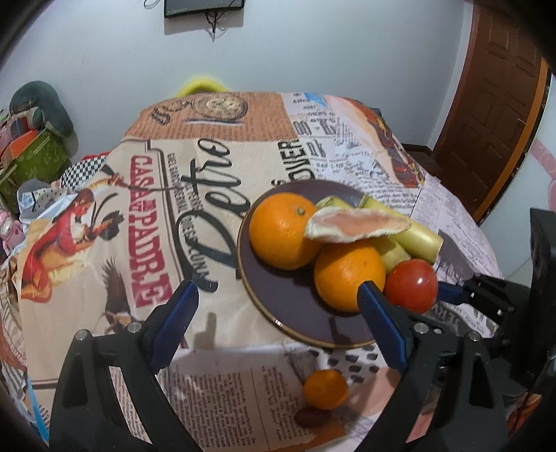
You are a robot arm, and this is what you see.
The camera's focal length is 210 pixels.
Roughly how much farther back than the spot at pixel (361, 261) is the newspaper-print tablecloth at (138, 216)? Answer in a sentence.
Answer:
The newspaper-print tablecloth at (138, 216) sits deeper in the scene than the spot at pixel (361, 261), by 6.3 centimetres.
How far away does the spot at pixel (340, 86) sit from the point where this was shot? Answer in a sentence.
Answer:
The camera's distance to the spot at pixel (340, 86) comes out to 115.3 centimetres.
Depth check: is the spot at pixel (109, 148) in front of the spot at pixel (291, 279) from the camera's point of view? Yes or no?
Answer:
No.
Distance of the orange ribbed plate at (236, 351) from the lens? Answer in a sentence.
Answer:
This image doesn't seem to have an orange ribbed plate in it.
